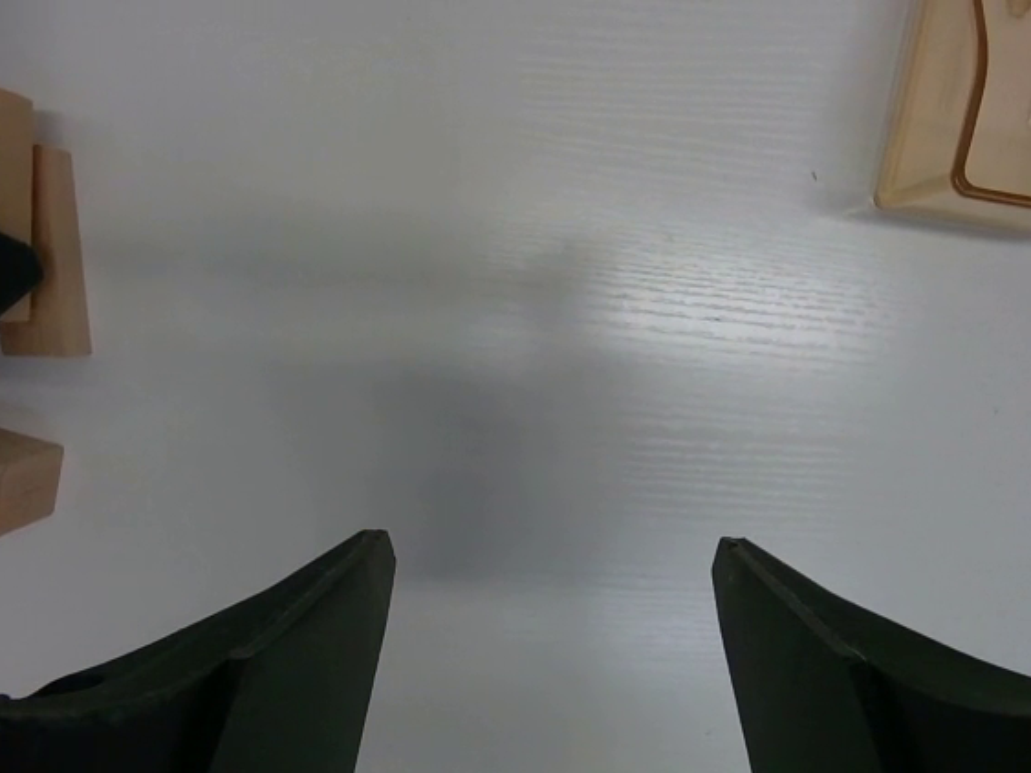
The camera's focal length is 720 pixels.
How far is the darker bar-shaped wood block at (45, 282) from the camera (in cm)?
25.5
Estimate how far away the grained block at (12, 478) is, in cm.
28.0
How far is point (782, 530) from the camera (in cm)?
29.1
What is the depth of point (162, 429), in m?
0.282
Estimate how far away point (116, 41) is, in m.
0.254
